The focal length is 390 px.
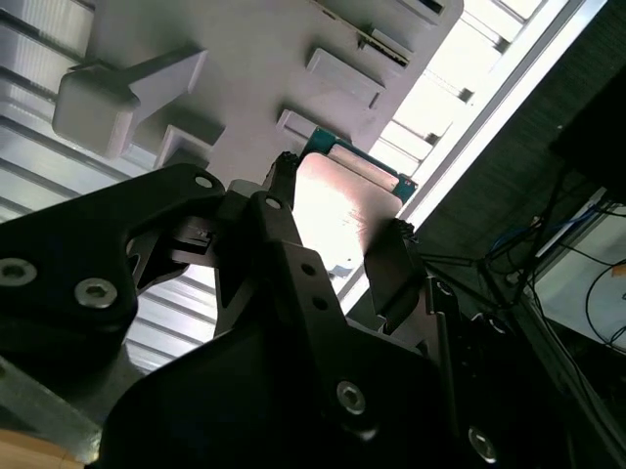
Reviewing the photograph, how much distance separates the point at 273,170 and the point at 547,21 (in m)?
0.25

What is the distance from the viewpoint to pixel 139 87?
0.18 m

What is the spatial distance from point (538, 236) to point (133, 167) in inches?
44.25

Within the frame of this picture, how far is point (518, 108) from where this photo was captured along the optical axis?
1.10 metres

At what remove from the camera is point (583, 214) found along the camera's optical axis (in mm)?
990

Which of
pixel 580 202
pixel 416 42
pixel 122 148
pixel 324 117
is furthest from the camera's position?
pixel 580 202

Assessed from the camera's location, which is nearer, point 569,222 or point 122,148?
point 122,148

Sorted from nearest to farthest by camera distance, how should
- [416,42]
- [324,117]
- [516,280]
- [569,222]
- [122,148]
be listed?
1. [122,148]
2. [416,42]
3. [324,117]
4. [569,222]
5. [516,280]

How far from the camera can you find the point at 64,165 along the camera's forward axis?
1.083ft

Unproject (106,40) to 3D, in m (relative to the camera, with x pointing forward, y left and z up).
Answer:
(0.273, 0.146, 0.137)

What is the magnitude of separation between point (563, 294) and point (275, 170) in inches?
57.27

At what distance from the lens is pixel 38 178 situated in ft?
1.11

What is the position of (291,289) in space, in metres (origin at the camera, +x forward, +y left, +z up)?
(0.078, 0.004, -0.011)

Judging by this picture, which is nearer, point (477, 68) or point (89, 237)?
point (89, 237)

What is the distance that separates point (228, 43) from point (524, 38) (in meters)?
0.21

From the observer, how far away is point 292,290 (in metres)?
0.08

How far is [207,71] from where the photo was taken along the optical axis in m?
0.28

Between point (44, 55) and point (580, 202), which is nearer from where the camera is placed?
point (44, 55)

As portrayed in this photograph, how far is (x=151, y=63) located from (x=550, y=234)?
1.15 meters

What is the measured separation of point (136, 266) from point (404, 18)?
0.823 ft

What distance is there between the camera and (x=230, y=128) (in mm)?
304

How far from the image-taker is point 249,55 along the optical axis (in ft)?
0.90

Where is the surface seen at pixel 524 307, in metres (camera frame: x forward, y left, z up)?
(1.059, -0.587, -0.206)
